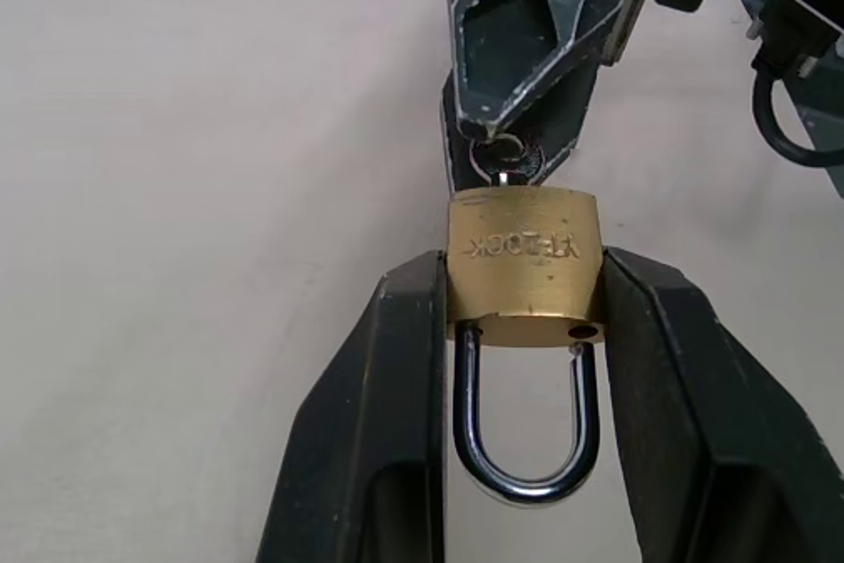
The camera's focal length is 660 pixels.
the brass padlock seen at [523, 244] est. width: 2.2 cm
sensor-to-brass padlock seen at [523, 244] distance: 9.1 cm
